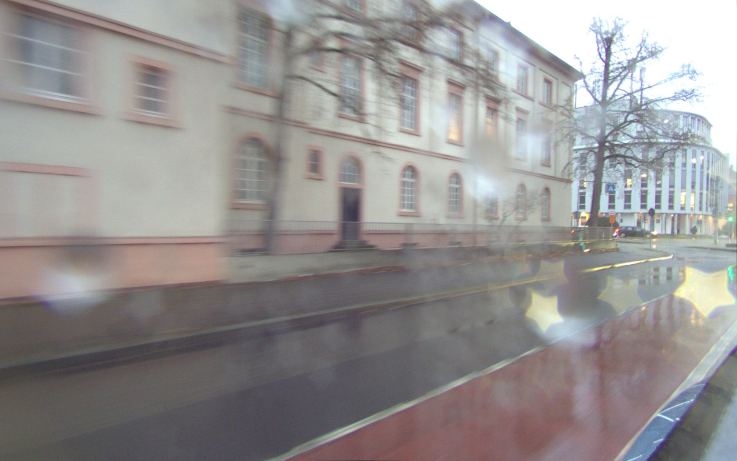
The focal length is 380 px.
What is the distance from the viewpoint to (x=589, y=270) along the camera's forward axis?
13505 millimetres

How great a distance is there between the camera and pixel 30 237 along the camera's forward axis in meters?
6.23

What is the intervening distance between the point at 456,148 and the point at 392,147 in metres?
4.84

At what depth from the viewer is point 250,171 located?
41.9ft

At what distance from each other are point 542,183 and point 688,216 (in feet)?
206

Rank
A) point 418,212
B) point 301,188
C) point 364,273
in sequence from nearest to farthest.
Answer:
point 364,273
point 301,188
point 418,212

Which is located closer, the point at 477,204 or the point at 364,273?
the point at 364,273

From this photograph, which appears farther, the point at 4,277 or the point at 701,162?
the point at 701,162

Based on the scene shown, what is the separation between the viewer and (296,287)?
26.7 feet

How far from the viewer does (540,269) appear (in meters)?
12.6

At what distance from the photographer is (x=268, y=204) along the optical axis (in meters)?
10.3

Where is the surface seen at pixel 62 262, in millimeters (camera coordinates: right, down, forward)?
(-5155, 606, 6524)

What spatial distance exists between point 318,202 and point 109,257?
8.50 meters

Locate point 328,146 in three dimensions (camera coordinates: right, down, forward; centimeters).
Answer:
(-141, -303, 1500)

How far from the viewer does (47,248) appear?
638 centimetres

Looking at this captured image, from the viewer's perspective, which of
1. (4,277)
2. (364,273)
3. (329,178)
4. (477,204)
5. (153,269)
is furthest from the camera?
(477,204)

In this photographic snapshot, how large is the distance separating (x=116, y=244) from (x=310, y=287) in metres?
3.73

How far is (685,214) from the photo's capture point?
69412mm

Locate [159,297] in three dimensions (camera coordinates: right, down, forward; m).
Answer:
(-3.78, 1.27, 7.06)

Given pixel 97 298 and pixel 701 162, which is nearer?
pixel 97 298

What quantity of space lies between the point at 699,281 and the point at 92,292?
14926 millimetres

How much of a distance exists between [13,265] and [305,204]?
357 inches

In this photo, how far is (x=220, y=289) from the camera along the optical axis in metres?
7.86
